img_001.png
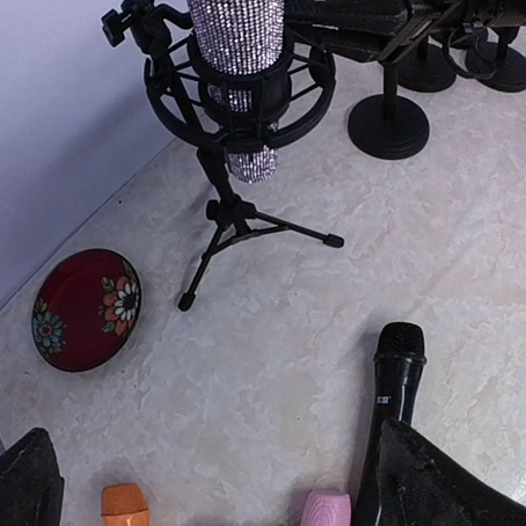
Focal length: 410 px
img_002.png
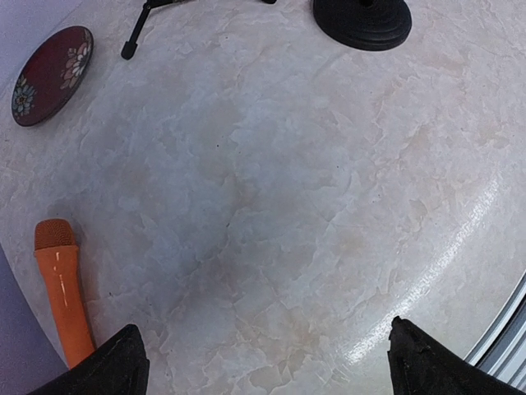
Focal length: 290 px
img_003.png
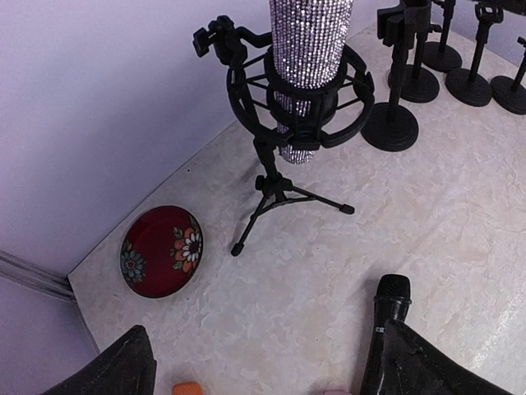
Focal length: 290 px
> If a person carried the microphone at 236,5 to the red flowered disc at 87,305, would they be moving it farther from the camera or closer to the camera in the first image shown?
Farther.
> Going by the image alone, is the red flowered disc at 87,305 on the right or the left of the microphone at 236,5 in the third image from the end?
Left.
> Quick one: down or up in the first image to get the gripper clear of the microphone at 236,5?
Down.
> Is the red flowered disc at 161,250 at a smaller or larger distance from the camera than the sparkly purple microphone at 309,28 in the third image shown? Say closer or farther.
Farther.
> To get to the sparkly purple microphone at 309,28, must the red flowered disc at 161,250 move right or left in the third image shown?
Right.
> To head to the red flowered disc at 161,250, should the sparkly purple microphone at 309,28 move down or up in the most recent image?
Down.
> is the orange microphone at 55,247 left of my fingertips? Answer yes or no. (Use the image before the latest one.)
Yes.
